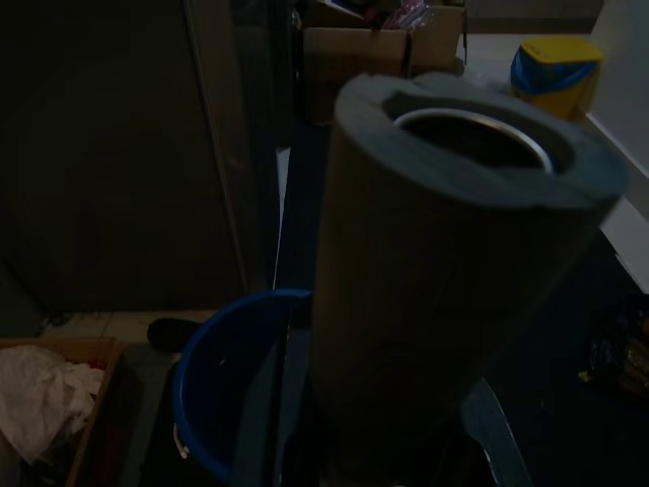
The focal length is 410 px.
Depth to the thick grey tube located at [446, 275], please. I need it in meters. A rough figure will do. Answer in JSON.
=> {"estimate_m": 0.05}
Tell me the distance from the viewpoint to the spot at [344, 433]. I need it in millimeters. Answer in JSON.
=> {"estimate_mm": 66}
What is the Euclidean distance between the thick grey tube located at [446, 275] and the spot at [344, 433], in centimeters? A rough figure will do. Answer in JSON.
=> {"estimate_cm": 4}
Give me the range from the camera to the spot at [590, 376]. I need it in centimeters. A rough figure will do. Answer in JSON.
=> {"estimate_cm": 83}
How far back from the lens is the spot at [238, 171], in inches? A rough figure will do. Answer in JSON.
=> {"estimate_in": 27}
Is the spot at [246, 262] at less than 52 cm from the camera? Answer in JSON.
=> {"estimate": false}
